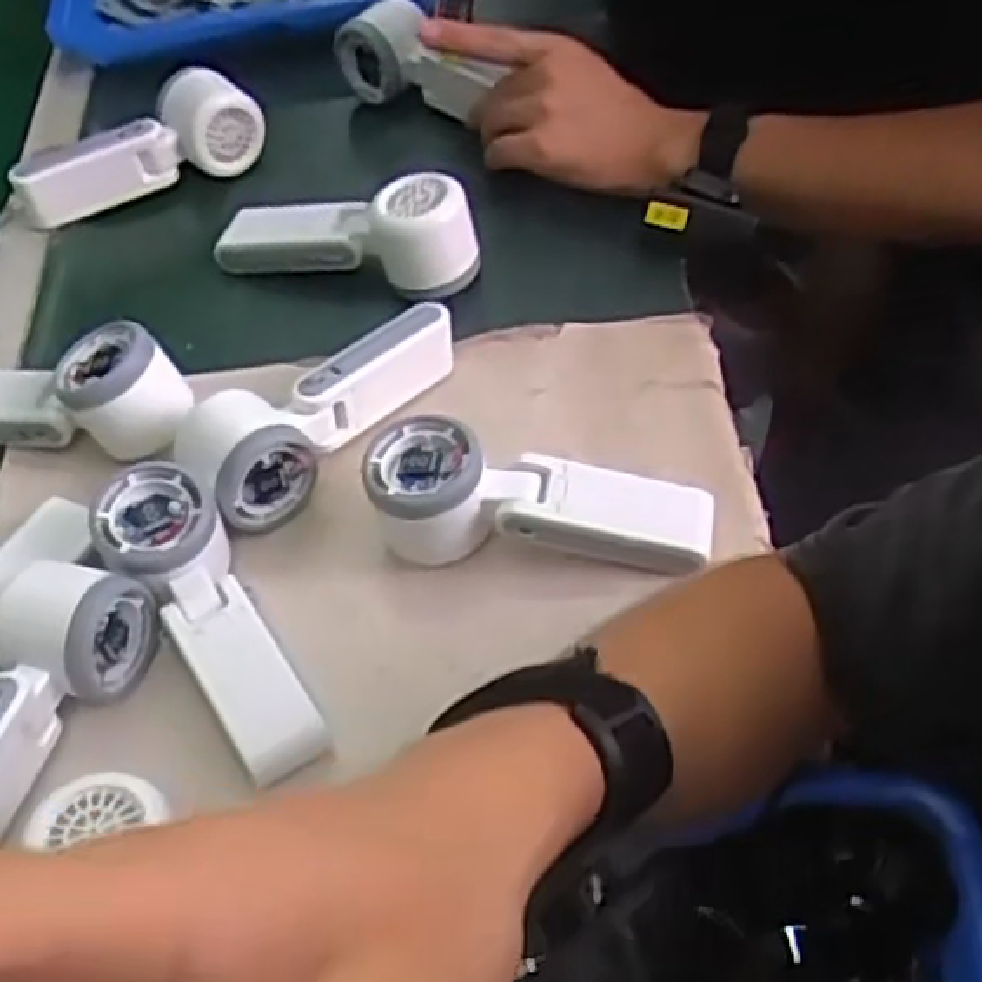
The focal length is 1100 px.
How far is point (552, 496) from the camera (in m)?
0.513
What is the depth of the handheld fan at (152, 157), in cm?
74.8
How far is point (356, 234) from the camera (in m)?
0.652
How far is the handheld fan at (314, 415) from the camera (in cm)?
59.3
